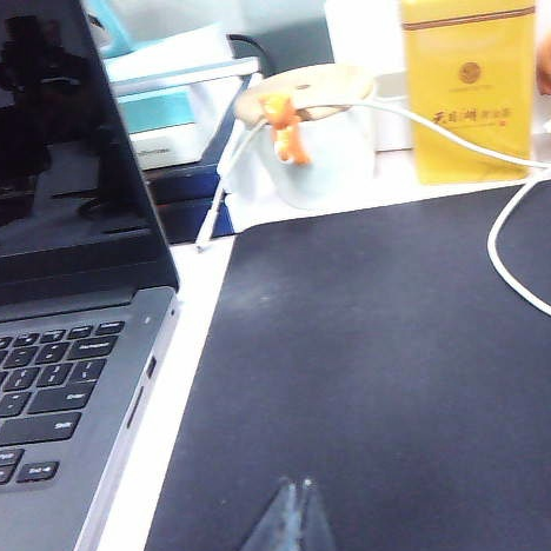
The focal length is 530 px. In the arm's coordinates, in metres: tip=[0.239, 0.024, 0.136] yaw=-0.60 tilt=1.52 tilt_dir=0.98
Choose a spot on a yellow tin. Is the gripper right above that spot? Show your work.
Yellow tin: pixel (470, 88)
Where the gripper would land: below the image
Offset right in the image ≈ 0.078 m
Offset up in the image ≈ 0.319 m
Image right, in the arm's axes = (cos(yaw), sin(yaw)) = (cos(-0.60), sin(-0.60)) = (0.825, -0.565)
Image up, in the arm's axes = (-sin(yaw), cos(yaw)) = (0.565, 0.825)
Move = offset right × image right + offset up × image up = 0.078 × (0.825, -0.565) + 0.319 × (0.565, 0.825) = (0.245, 0.219) m
Target = tip + move = (0.239, 0.024) + (0.245, 0.219) = (0.484, 0.243) m
Length of the move = √(0.245² + 0.219²) = 0.329 m
Lined up (within 0.02 m)? 0.329 ≥ 0.02, so no
